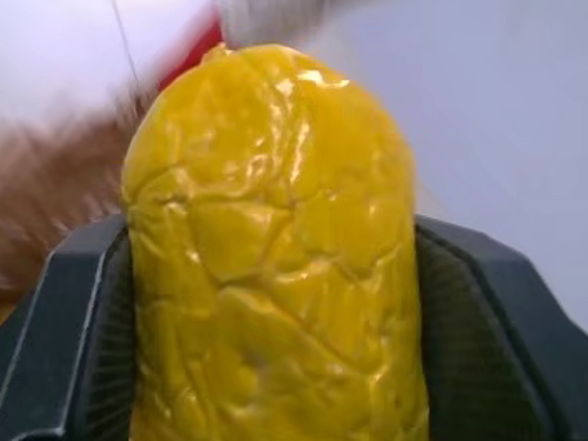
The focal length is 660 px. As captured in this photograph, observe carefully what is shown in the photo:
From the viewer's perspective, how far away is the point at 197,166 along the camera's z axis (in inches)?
3.26

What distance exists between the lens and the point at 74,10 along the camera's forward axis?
15.92 inches

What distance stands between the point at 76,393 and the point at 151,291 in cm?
2.3

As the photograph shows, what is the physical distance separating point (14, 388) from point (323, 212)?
40 millimetres

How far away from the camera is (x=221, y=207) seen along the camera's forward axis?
8.0 cm

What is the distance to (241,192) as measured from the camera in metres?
0.08

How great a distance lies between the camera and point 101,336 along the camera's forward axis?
0.07 m

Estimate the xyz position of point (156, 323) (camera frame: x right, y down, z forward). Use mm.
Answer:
(-17, 13, 82)

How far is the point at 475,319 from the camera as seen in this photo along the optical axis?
0.245 feet

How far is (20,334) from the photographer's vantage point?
6.4 cm

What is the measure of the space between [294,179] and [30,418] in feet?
0.13

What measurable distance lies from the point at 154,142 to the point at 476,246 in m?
0.04

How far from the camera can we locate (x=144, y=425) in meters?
0.08

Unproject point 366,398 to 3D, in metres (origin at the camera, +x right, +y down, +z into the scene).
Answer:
(0.008, 0.020, 0.079)

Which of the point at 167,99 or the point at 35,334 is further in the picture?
the point at 167,99

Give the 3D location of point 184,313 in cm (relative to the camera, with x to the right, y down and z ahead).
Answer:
(-1.3, 1.1, 8.0)

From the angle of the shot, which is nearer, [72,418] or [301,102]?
[72,418]

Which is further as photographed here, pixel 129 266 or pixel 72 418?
pixel 129 266

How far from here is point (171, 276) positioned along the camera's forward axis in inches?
3.18
